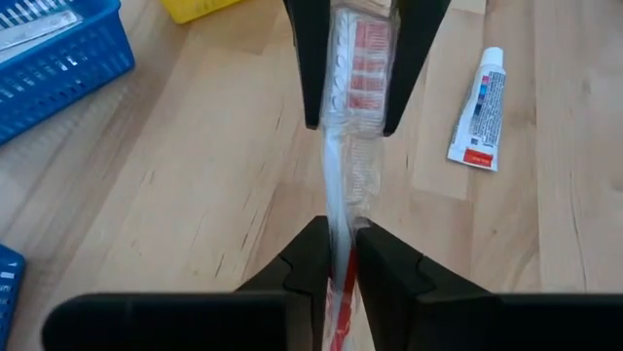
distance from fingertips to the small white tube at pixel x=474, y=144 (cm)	17.2
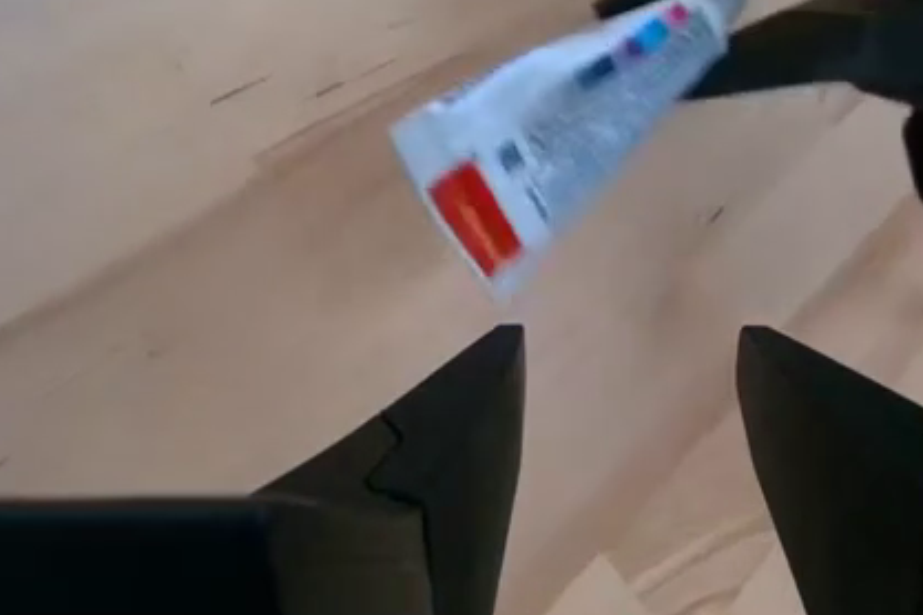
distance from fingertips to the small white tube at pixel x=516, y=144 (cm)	4.6
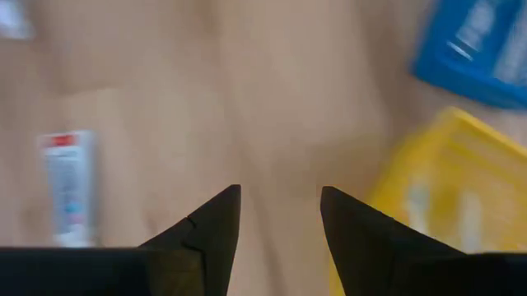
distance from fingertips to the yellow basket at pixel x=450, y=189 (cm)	17.1
